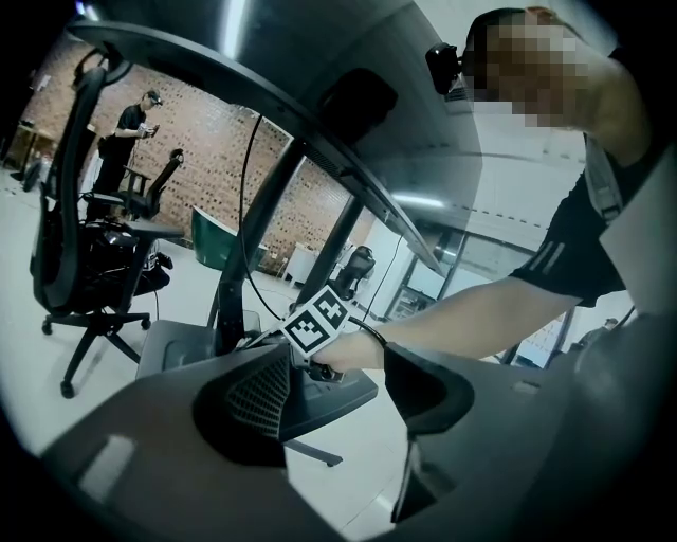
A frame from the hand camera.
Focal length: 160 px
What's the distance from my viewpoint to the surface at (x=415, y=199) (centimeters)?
~30.6 centimeters.
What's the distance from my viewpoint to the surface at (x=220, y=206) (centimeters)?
~218.3 centimeters.
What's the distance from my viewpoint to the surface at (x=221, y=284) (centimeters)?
~21.1 centimeters.
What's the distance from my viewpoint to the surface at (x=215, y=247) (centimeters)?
~188.1 centimeters.
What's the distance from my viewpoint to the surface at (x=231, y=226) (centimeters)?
~240.2 centimeters.
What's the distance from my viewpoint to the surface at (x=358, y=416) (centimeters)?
~85.7 centimeters.
